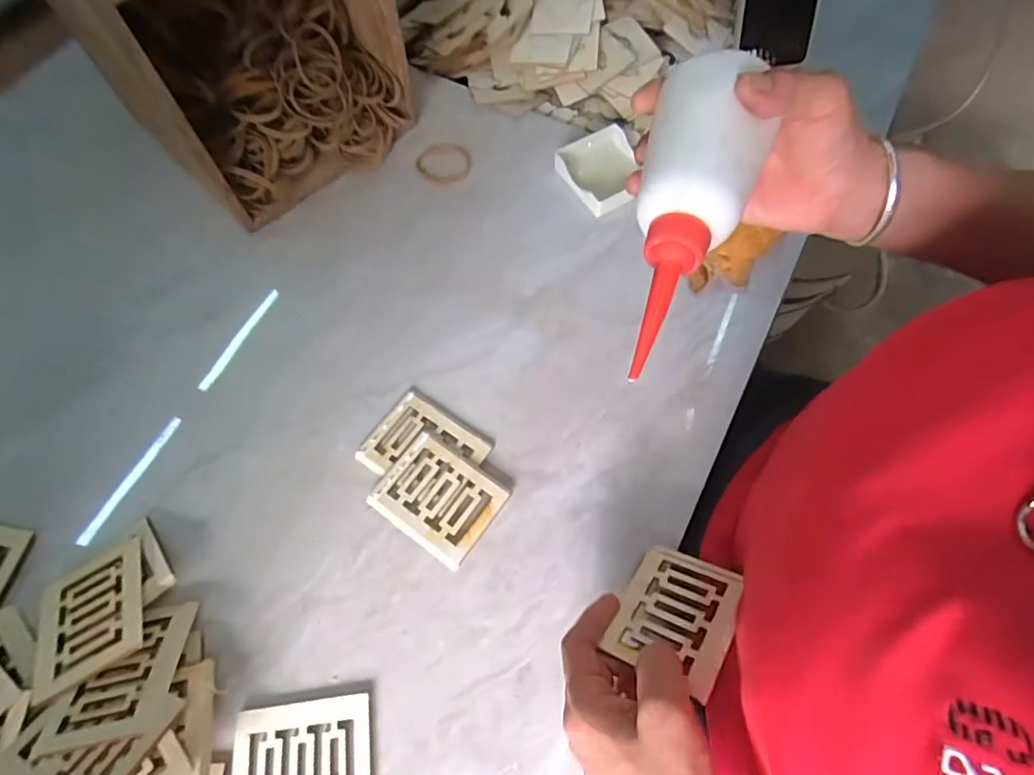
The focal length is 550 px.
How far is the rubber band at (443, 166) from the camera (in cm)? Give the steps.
Endpoints: (415, 163), (472, 163)
Real span ≈ 5.6 cm
Apparent span = 472 - 415 = 57 px
Distance from the camera = focal length × real span / apparent span = 550 × 5.6 / 57 = 54.0 cm
